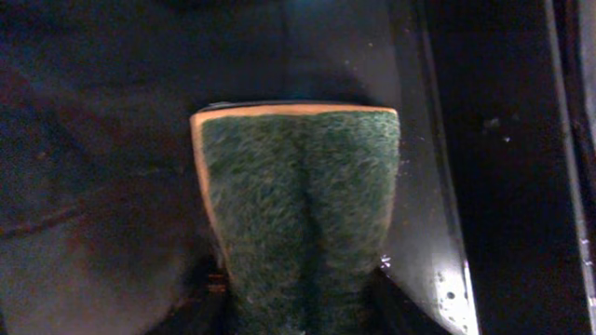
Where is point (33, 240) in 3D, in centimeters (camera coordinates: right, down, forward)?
(-8.0, 2.2, 9.0)

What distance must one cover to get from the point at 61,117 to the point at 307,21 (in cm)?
8.1

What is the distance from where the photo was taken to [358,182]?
7.5 centimetres

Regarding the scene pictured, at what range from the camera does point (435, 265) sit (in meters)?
0.105

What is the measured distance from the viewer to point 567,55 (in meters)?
0.091

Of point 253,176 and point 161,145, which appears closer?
point 253,176

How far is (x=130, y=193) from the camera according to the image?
0.305 feet

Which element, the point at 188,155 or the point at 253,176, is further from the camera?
the point at 188,155

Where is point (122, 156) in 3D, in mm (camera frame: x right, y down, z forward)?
(-55, -4, 92)

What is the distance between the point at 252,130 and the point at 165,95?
0.126 ft

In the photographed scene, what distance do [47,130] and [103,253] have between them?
41mm

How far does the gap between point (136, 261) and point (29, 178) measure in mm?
40

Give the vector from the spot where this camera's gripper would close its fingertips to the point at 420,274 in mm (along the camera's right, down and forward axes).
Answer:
(43, 3, 9)

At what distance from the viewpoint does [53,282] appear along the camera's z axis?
0.091 meters

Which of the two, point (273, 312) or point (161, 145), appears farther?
point (161, 145)

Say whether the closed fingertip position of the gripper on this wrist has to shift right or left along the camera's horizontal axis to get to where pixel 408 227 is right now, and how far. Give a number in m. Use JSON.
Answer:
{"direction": "right", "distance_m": 0.038}

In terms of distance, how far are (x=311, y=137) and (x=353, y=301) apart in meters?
0.043

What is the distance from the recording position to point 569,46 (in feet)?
0.298

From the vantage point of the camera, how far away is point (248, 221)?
7.3 cm

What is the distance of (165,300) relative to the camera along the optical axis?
0.095 metres

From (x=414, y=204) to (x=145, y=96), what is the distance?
94 mm

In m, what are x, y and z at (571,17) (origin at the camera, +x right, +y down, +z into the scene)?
(0.081, -0.045, 0.090)

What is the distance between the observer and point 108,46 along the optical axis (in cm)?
9.1

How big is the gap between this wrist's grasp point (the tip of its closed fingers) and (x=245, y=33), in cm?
7.8
